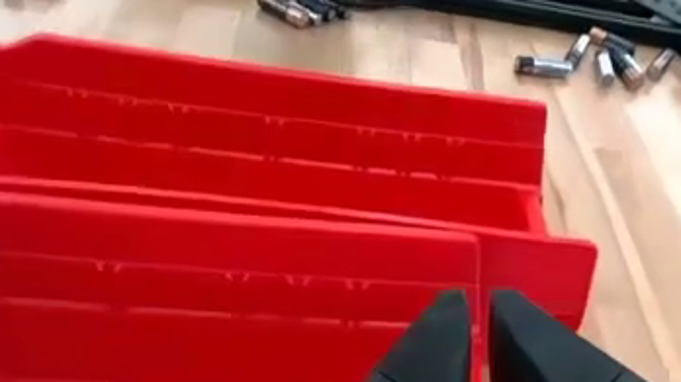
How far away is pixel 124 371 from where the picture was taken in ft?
0.924

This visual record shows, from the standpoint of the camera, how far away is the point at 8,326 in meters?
0.264

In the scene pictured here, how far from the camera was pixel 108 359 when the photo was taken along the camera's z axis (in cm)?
27.7

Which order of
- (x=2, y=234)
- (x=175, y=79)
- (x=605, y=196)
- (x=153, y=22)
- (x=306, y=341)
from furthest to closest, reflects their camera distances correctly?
1. (x=153, y=22)
2. (x=605, y=196)
3. (x=175, y=79)
4. (x=306, y=341)
5. (x=2, y=234)

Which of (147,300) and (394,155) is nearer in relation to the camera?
(147,300)

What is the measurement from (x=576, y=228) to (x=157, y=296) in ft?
0.891

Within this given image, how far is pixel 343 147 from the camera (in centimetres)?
33.3

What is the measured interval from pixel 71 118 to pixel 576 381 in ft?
1.020

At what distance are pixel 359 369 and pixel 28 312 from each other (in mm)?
133

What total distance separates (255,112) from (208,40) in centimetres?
22.3

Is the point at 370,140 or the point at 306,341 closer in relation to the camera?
the point at 306,341

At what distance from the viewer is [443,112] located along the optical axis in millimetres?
321

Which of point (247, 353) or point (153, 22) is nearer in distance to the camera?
point (247, 353)

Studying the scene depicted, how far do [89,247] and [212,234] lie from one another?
45 mm

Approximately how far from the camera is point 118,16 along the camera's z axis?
0.534m

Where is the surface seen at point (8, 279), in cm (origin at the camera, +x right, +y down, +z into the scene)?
(-12.1, 3.3, 24.9)

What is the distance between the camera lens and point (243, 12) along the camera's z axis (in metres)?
0.566

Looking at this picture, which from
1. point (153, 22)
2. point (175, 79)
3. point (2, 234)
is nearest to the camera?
point (2, 234)

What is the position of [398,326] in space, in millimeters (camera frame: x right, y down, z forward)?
(24, 56, 263)

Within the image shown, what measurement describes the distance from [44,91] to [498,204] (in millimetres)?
235

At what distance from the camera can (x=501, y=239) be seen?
0.792 feet

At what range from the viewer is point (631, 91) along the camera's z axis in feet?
1.829

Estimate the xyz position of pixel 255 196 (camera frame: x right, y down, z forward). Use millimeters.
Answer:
(-44, 3, 352)
